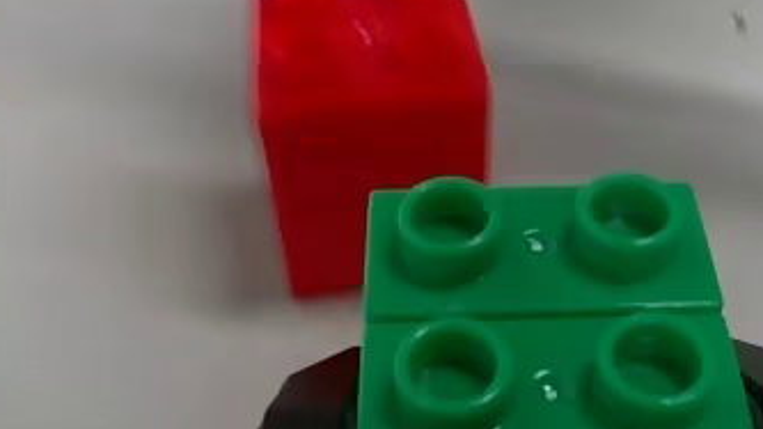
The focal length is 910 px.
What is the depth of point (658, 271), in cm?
8.3
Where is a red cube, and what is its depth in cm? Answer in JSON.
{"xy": [372, 74], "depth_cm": 11.8}
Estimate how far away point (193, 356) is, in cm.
12.8
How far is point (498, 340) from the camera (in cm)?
7.5
